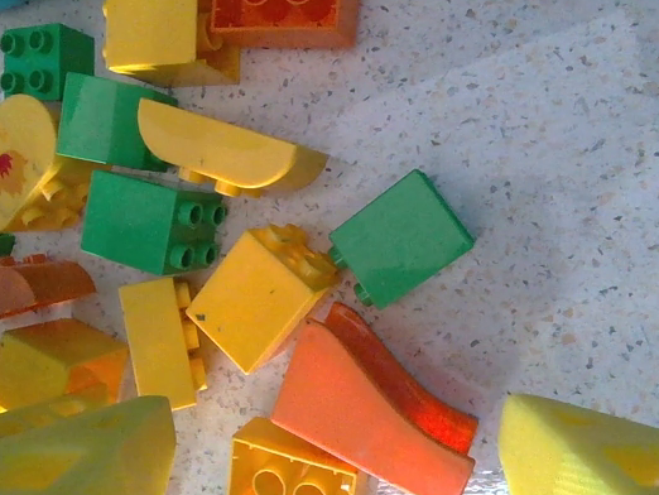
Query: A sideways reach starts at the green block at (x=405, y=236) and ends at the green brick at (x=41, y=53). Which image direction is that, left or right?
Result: left
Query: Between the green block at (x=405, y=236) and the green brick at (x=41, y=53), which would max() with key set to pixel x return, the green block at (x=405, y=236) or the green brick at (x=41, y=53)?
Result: the green block
